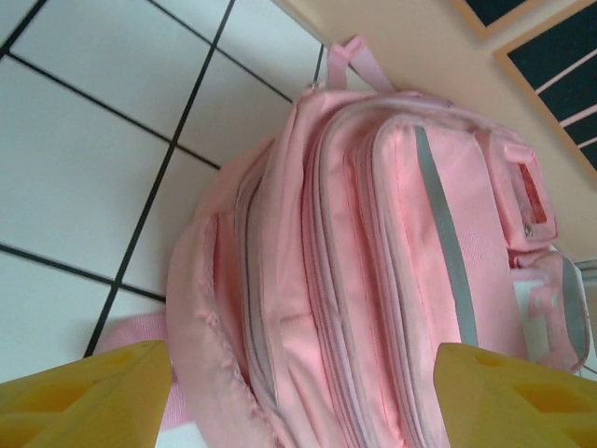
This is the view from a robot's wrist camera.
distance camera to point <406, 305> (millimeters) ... 192
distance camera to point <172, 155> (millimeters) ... 246
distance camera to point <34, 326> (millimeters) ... 177
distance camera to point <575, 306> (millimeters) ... 332
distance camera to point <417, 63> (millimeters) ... 422
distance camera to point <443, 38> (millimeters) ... 394
